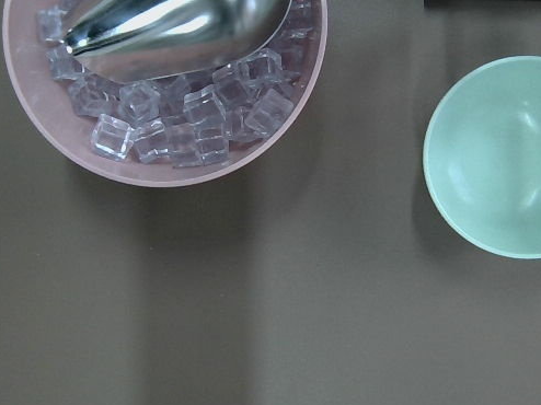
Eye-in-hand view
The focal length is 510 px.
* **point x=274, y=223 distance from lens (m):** 0.40
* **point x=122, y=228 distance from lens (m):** 0.41
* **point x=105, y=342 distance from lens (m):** 0.41
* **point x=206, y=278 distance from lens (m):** 0.40
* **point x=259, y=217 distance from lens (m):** 0.40
